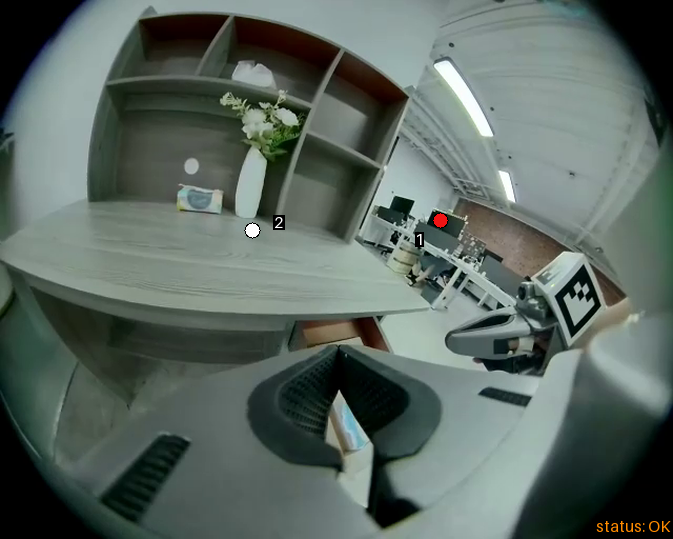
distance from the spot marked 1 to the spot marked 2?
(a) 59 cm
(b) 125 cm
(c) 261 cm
(c) 261 cm
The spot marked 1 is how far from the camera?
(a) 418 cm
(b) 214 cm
(b) 214 cm
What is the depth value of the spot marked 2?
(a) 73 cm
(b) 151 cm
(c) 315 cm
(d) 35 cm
(d) 35 cm
